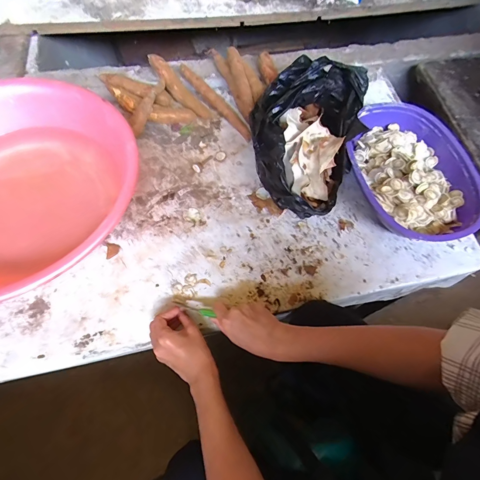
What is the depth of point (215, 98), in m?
0.665
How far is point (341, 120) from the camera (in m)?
0.532
